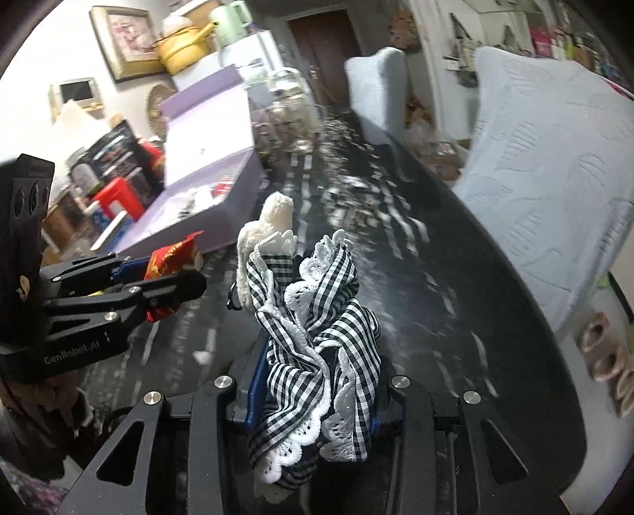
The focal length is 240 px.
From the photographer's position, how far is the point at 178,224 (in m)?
0.267

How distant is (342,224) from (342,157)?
7.74 inches

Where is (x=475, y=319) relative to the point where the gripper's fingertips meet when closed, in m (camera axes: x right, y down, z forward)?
(0.111, -0.003, 0.010)

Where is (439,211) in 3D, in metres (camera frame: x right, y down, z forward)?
(0.132, -0.062, 0.224)

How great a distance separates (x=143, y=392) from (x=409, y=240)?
294mm

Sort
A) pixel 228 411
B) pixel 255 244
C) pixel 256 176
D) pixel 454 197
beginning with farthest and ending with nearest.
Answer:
pixel 256 176 → pixel 454 197 → pixel 255 244 → pixel 228 411

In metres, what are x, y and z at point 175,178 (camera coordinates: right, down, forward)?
(-0.296, -0.201, 0.442)

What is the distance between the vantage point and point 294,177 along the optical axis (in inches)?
15.03

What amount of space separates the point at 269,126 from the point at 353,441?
593 mm

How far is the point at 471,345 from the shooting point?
0.129 m

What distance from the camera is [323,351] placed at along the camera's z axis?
0.079 meters

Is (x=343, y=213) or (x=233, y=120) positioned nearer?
(x=343, y=213)

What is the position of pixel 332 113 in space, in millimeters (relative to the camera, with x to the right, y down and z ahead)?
(71, -539, 711)

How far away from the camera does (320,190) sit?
12.60 inches

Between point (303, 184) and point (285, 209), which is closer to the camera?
point (285, 209)

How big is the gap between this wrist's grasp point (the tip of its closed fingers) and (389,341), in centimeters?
5.6

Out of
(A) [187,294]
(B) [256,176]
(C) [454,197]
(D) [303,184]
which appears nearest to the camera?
(A) [187,294]

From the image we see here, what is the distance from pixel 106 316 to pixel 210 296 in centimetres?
16.1

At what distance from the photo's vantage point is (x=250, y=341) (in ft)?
0.610

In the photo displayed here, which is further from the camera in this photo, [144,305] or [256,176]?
[256,176]

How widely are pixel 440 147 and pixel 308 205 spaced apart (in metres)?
1.632

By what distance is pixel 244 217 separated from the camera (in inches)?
12.45

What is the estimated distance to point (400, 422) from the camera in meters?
0.060

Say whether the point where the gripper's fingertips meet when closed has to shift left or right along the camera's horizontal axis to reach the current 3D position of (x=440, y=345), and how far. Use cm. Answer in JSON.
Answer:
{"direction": "right", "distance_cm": 8.2}

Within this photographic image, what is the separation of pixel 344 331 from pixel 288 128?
47.5 centimetres

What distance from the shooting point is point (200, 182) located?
0.443 meters

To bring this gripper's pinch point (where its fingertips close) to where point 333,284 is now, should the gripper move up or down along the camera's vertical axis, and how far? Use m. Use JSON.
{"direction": "up", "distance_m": 0.031}
